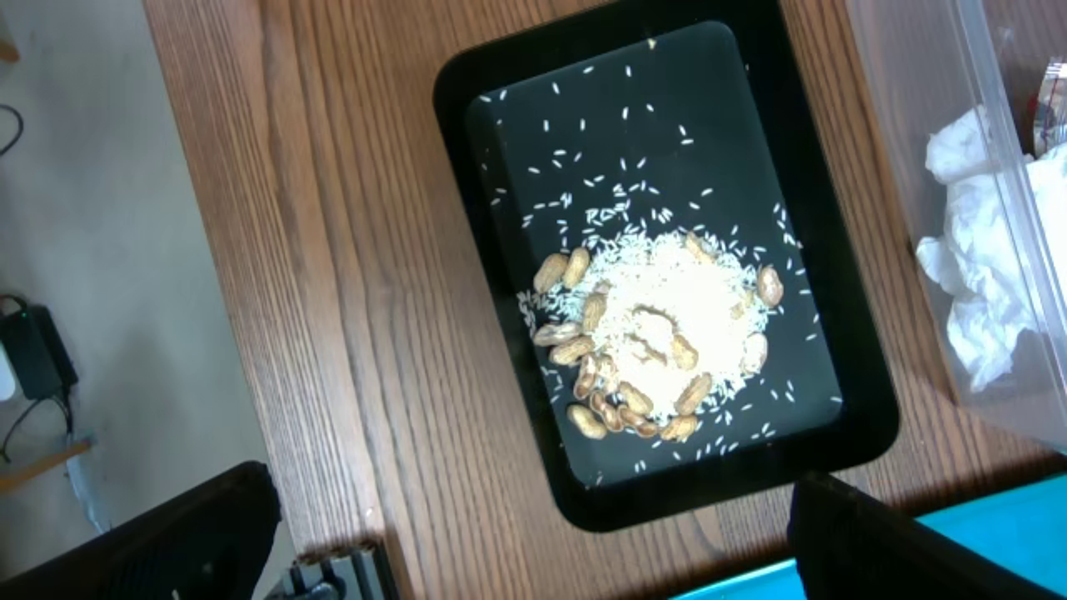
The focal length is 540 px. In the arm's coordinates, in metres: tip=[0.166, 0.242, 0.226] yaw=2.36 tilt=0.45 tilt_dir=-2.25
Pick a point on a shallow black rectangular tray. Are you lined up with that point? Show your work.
Shallow black rectangular tray: at (450, 84)
Going straight down, the gripper lands at: (552, 353)
Offset right in the picture ≈ -0.058 m
Offset up in the picture ≈ 0.154 m
Picture right, in the arm's axes = (cos(yaw), sin(yaw)) = (cos(2.36), sin(2.36)) = (-0.710, 0.704)
Picture up, in the arm's axes = (-sin(yaw), cos(yaw)) = (-0.704, -0.710)
Move = offset right × picture right + offset up × picture up = -0.058 × (-0.710, 0.704) + 0.154 × (-0.704, -0.710) = (-0.067, -0.150) m
Target = tip + move = (0.166, 0.242) + (-0.067, -0.150) = (0.099, 0.092) m
Distance to move = √((-0.067)² + (-0.150)²) = 0.164 m
Lined up (within 0.02 m)? 0.164 ≥ 0.02, so no
